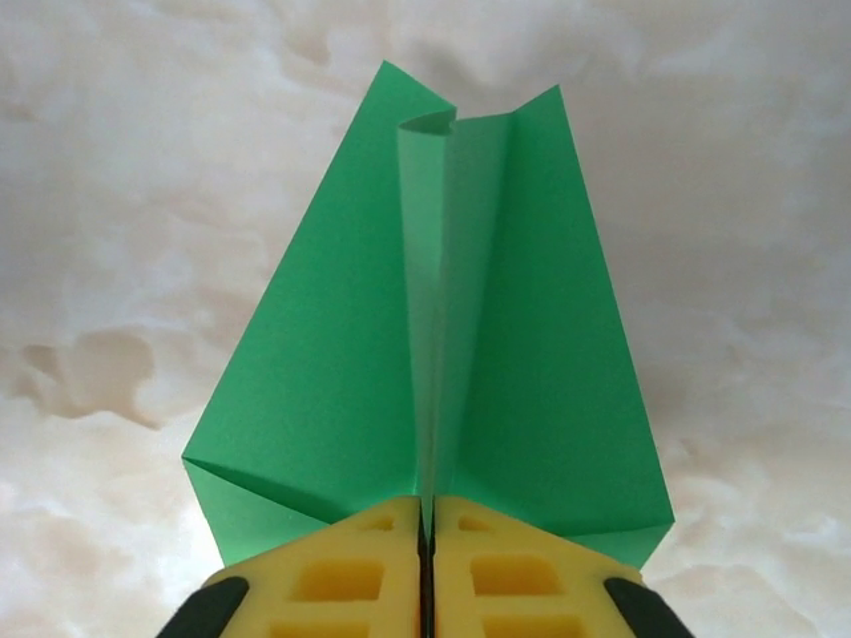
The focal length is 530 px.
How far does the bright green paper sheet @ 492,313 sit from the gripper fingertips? 1.8 in away.
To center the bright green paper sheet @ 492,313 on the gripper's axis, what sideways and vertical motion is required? Move 0.6 in right and 1.0 in up.
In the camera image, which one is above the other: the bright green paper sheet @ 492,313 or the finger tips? In the camera image, the bright green paper sheet @ 492,313 is above the finger tips.
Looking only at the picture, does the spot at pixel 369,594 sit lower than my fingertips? Yes.
